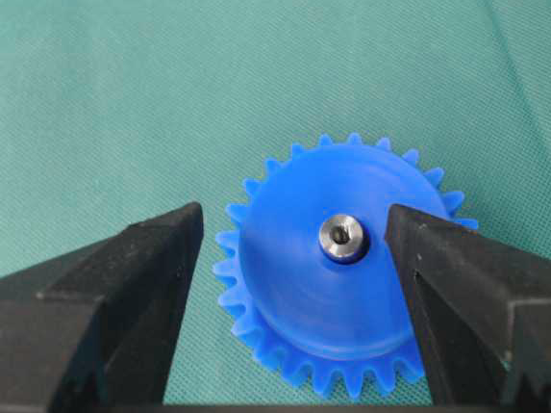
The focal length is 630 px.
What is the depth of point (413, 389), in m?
0.20
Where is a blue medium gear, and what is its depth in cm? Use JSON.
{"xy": [314, 316], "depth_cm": 16.4}
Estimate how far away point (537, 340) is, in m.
0.09
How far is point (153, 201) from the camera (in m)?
0.23
